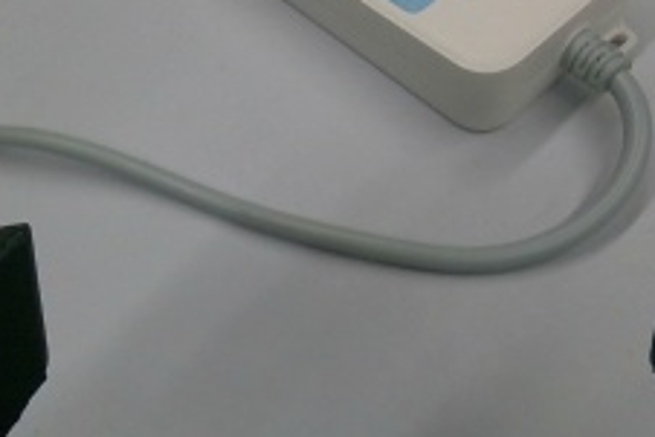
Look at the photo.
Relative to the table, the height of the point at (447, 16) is 1.1 inches.
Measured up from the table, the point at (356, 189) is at 0.0 inches.
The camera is 6.7 inches above the table.
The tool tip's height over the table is 2.7 inches.
